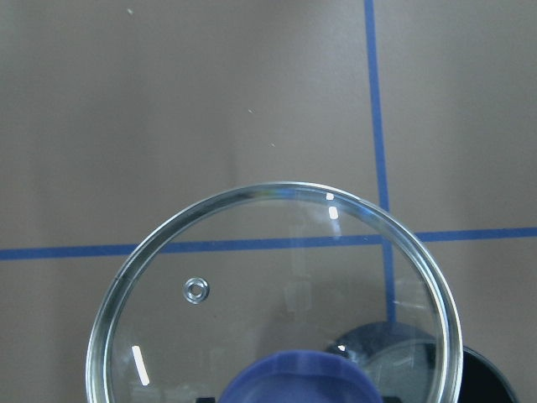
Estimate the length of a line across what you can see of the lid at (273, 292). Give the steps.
Actual span ≈ 17.8 cm
Edges: (108, 293), (449, 291)
Span in the image = √((449 − 108)² + (293 − 291)²) = 341 px
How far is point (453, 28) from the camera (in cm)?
41.8
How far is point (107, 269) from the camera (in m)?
0.37
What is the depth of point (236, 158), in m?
0.39
